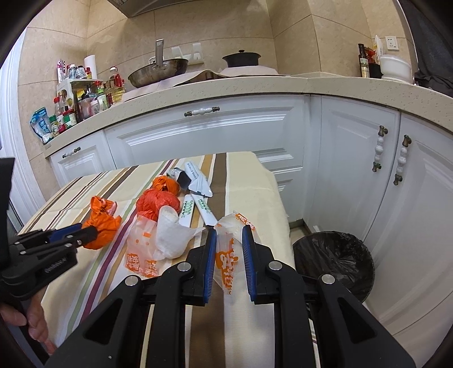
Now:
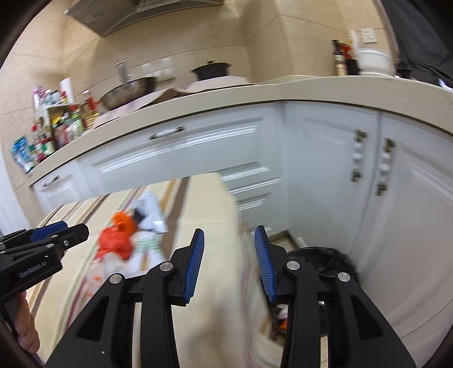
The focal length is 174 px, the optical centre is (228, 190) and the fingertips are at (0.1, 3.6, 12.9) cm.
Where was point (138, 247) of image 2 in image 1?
[185, 208]
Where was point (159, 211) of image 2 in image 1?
[204, 177]
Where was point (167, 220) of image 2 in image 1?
[210, 187]
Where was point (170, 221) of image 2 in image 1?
[213, 188]
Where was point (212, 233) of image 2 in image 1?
[260, 198]
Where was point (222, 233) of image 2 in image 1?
[270, 198]
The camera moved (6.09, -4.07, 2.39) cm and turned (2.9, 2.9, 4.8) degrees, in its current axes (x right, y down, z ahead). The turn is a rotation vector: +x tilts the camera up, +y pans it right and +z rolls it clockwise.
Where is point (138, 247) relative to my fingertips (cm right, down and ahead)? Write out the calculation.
In image 1: (185, 208)
Lens distortion: too large to triangulate
Depth by eye ≈ 22.9 cm
Right of the camera ≈ -13.8 cm
Down from the camera ≈ 8.6 cm
From the fingertips = (right, down, depth) − fingertips = (-13.8, 8.6, 22.9) − (0.1, 3.6, 12.9) = (-13.9, 5.0, 10.0) cm
Between the fingers? no
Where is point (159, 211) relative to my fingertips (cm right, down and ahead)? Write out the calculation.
In image 1: (204, 177)
Lens distortion: too large to triangulate
Depth by eye ≈ 29.0 cm
Right of the camera ≈ -12.2 cm
Down from the camera ≈ 3.7 cm
From the fingertips = (right, down, depth) − fingertips = (-12.2, 3.7, 29.0) − (0.1, 3.6, 12.9) = (-12.3, 0.1, 16.1) cm
Between the fingers? no
